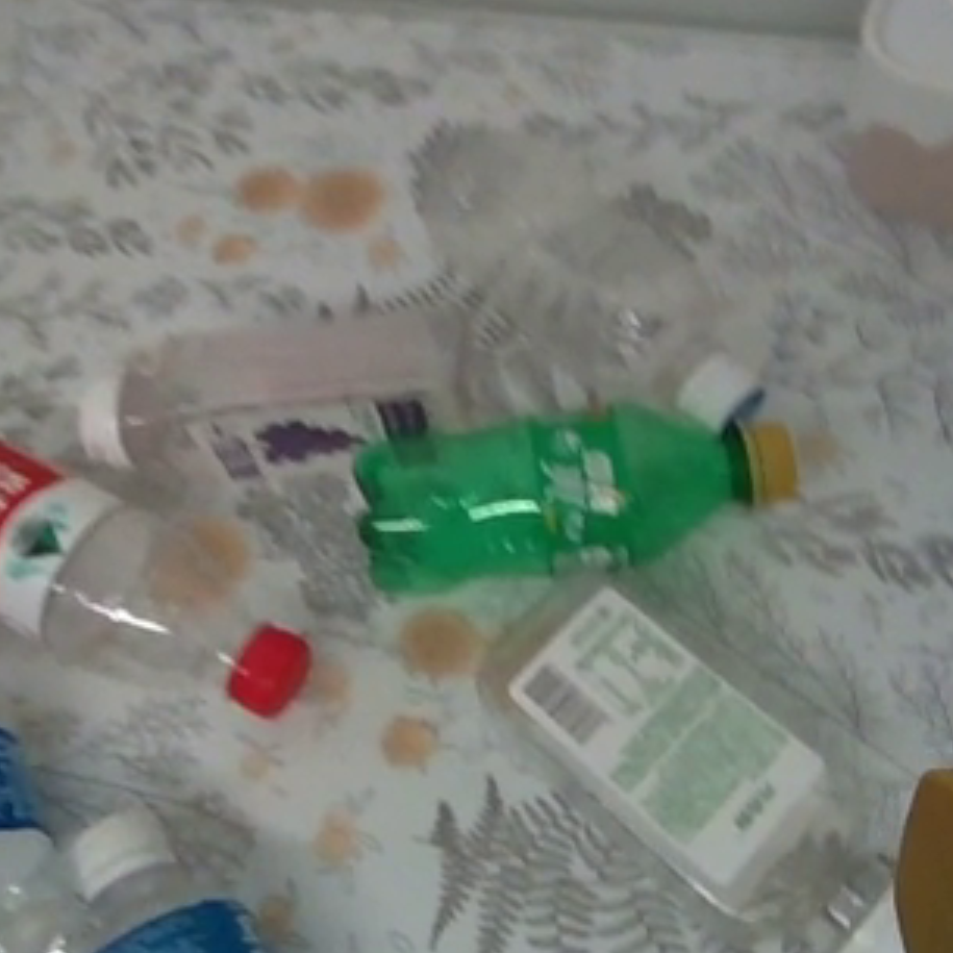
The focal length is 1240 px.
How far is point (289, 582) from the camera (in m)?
0.49
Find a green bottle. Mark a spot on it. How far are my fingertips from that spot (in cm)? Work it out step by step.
Where the fingertips would meet: pixel (429, 836), depth ≈ 9.4 cm
Green bottle: pixel (560, 492), depth ≈ 43.1 cm
Ahead = object depth - fingertip depth = 43.1 - 9.4 = 33.7 cm
Right of the fingertips ≈ 4.8 cm
Down from the fingertips ≈ 0.2 cm
Straight-line distance = √(ahead² + right² + down²) = √(33.7² + 4.8² + 0.2²) = 34.0 cm
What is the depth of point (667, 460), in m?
0.44
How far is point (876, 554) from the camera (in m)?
0.46
